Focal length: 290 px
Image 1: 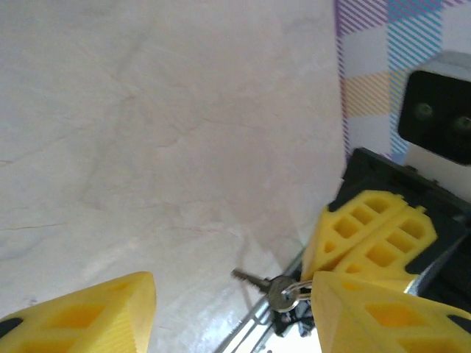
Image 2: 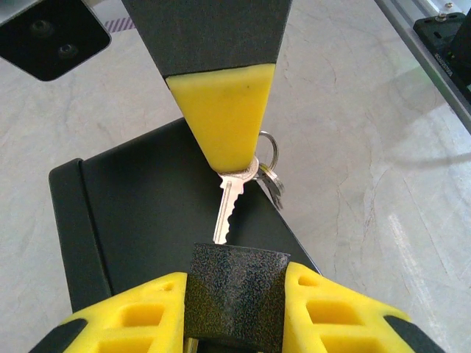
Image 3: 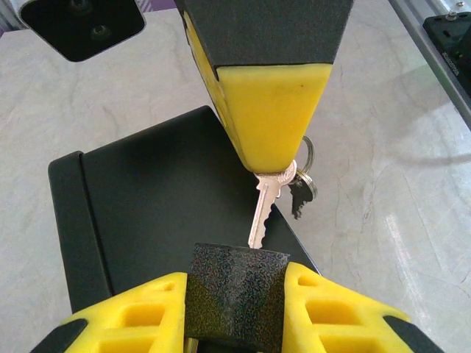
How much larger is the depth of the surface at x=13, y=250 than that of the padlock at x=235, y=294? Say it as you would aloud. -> twenty-three centimetres
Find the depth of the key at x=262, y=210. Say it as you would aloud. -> ten centimetres
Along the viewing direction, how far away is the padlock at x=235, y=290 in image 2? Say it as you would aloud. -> eight centimetres
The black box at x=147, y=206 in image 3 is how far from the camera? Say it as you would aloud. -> twelve centimetres
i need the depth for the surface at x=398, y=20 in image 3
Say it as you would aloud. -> forty-five centimetres
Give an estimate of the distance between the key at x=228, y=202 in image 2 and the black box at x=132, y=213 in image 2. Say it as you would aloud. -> four centimetres
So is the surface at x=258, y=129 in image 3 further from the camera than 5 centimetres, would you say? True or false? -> true
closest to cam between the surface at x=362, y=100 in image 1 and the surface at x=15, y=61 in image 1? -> the surface at x=15, y=61 in image 1
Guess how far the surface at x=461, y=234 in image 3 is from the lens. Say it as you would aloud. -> twenty-seven centimetres
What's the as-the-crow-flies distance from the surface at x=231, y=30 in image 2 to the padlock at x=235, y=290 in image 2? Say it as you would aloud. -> eight centimetres
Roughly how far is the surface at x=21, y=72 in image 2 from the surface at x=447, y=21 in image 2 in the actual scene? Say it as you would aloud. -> seventy centimetres
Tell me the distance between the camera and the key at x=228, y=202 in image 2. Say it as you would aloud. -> ten centimetres
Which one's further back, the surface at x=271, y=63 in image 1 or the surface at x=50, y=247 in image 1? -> the surface at x=271, y=63 in image 1
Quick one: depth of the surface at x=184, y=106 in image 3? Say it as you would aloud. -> forty centimetres
